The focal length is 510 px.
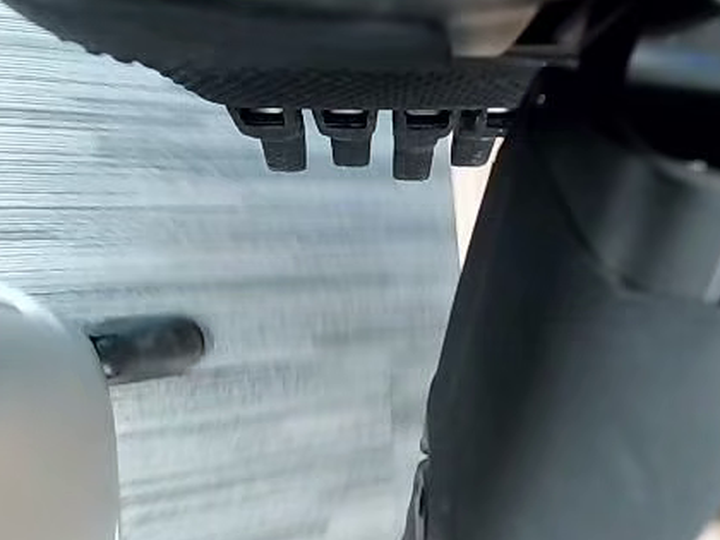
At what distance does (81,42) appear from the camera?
0.06m

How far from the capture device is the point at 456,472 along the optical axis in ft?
0.22

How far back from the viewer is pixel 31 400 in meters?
0.16

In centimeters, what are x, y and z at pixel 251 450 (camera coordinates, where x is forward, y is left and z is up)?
(60.4, 12.5, -20.7)

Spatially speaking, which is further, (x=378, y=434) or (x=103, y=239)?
(x=378, y=434)

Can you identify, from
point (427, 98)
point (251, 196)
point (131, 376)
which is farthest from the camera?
point (251, 196)

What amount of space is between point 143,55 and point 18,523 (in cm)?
14.2

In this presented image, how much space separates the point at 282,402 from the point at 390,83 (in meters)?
0.59

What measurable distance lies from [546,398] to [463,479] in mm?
18

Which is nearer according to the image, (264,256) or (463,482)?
(463,482)

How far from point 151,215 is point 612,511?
0.58 m

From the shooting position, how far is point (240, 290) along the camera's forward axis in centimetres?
60.9

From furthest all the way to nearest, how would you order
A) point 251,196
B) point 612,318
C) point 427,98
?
1. point 251,196
2. point 427,98
3. point 612,318

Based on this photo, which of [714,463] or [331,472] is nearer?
[714,463]

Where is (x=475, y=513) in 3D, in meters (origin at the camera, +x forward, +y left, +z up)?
(0.064, -0.014, -0.030)

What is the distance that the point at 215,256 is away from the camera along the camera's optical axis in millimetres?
599

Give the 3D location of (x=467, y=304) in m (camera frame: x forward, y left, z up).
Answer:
(0.066, -0.014, -0.004)

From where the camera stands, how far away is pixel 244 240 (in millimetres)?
614

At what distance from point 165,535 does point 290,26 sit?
62.9 cm

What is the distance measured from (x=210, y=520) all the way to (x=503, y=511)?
60.4cm

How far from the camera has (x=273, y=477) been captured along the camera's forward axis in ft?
2.01

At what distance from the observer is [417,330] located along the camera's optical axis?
703mm

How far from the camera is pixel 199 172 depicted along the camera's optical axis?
1.959 ft
